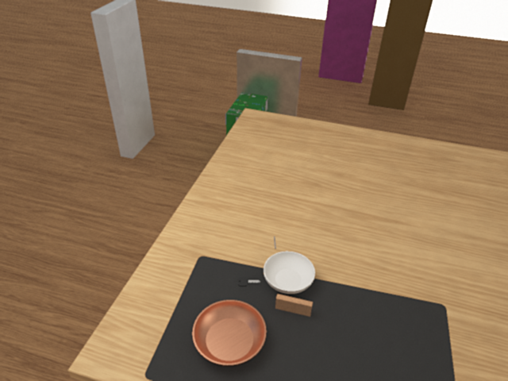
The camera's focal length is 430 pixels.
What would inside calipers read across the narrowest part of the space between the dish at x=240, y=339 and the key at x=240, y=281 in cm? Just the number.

7

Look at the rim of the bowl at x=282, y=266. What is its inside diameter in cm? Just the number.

11

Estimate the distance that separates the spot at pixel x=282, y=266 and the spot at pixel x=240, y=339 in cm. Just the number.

22

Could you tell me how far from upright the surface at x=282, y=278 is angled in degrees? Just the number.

90

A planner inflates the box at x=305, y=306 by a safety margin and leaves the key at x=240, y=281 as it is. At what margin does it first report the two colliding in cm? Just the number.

7

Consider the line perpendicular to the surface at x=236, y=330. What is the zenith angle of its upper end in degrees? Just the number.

0

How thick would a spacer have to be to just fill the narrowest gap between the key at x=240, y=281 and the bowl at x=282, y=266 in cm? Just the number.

2

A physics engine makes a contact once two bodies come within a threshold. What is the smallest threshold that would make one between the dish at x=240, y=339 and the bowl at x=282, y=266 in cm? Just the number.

7

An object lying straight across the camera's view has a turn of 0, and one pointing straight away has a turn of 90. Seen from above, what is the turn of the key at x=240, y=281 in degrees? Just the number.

0

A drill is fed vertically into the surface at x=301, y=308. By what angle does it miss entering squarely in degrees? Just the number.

89

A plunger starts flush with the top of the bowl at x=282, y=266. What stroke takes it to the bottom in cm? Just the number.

3

